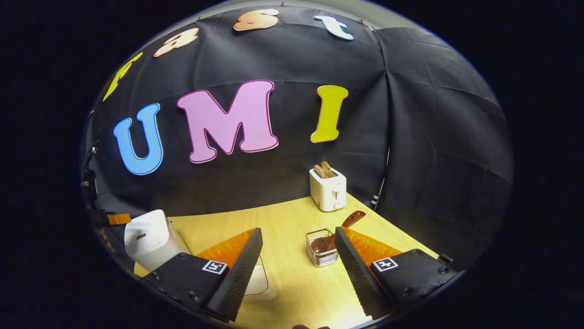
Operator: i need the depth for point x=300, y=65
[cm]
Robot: The depth is 44.5 cm.
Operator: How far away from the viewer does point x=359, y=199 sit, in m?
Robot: The camera is 0.819 m from point x=359, y=199.
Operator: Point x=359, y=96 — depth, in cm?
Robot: Estimated at 59.9 cm.
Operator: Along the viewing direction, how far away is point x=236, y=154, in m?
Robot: 0.535 m or so.
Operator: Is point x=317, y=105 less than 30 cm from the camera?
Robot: no
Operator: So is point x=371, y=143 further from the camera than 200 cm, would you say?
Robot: no
